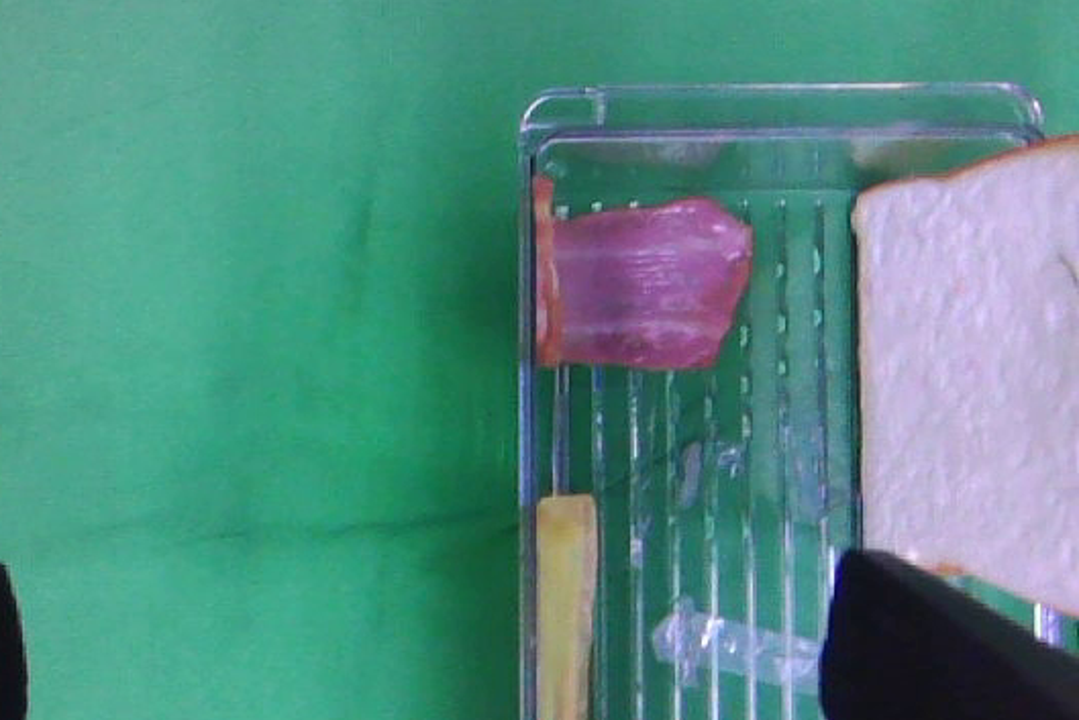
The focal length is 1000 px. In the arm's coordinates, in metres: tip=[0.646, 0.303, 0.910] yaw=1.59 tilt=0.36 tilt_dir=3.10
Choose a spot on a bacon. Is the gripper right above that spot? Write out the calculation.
Bacon: at (641, 284)
Going straight down, the gripper lands at: (394, 468)
Gap right in the picture: about 0.071 m
Gap up in the picture: about 0.056 m
Picture right, in the arm's axes = (cos(yaw), sin(yaw)) = (cos(1.59), sin(1.59)) = (-0.019, 1.000)
Picture up, in the arm's axes = (-sin(yaw), cos(yaw)) = (-1.000, -0.019)
Move = gap right * picture right + gap up * picture up = 0.071 * (-0.019, 1.000) + 0.056 * (-1.000, -0.019) = (-0.057, 0.070) m
Goal = tip + move = (0.646, 0.303) + (-0.057, 0.070) = (0.589, 0.373) m
Length of the move = sqrt((-0.057)^2 + 0.070^2) = 0.090 m
Lined up (within 0.02 m)? 0.090 >= 0.02, so no
